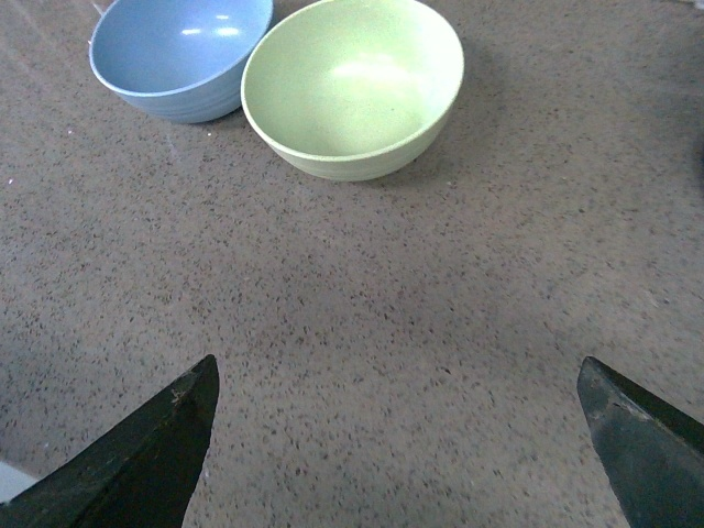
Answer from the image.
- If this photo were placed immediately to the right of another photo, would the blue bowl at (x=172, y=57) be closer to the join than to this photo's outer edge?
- yes
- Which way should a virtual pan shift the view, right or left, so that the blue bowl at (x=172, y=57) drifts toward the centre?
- left
